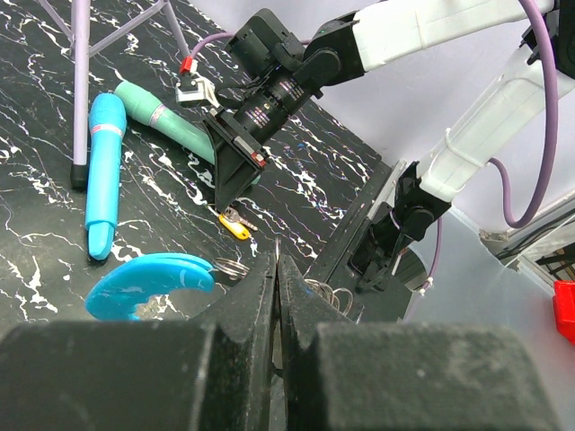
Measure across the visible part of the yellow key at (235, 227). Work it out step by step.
Real size ≈ 4.9 cm
Edges: (221, 214), (247, 238)
Apparent size = sqrt((247 - 221)^2 + (238 - 214)^2) = 35 px
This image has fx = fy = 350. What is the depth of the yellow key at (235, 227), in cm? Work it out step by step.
Distance = focal length * real size / apparent size = 350 * 4.9 / 35 = 49.0 cm
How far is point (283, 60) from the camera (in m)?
0.418
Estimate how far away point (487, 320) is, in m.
0.621
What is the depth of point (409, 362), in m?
0.032
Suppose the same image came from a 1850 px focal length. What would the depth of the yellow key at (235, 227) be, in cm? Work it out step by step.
Distance = focal length * real size / apparent size = 1850 * 4.9 / 35 = 259.0 cm
